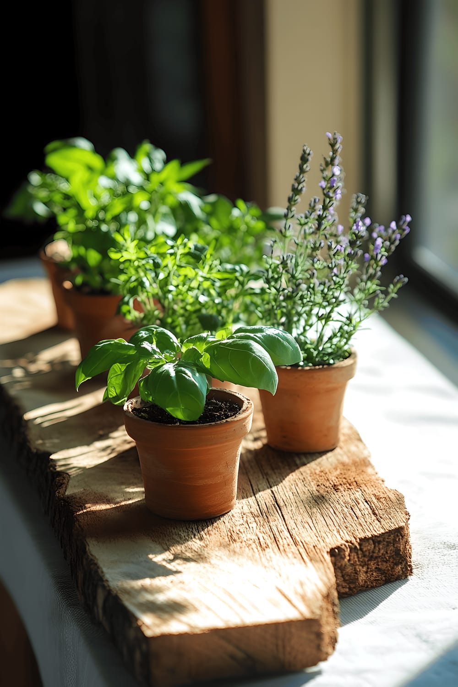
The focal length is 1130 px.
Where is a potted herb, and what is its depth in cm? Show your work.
Pixel: (322, 302)
Edge pixels: (300, 450), (341, 137)
Apparent span = √((341 − 300)² + (450 − 137)²) = 316 px
Actual span ≈ 26.0 cm
Depth = focal length × actual span / apparent span = 1130 × 26.0 / 316 = 93.0 cm
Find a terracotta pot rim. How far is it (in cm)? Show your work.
Pixel: (196, 428)
Edge pixels: (130, 418), (252, 409)
Apparent span = √((252 − 130)² + (418 − 409)²) = 122 px
Actual span ≈ 9.0 cm
Depth = focal length × actual span / apparent span = 1130 × 9.0 / 122 = 83.4 cm
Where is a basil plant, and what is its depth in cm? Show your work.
Pixel: (189, 364)
Edge pixels: (75, 374), (300, 354)
Apparent span = √((300 − 75)² + (374 − 354)²) = 226 px
Actual span ≈ 16.3 cm
Depth = focal length × actual span / apparent span = 1130 × 16.3 / 226 = 81.5 cm
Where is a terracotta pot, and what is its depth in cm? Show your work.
Pixel: (190, 460)
Edge pixels: (145, 498), (252, 409)
Apparent span = √((252 − 145)² + (498 − 409)²) = 139 px
Actual span ≈ 10.2 cm
Depth = focal length × actual span / apparent span = 1130 × 10.2 / 139 = 82.9 cm
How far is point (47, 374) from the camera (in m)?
1.16
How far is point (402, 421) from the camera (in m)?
1.09
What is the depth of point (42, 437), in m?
0.99
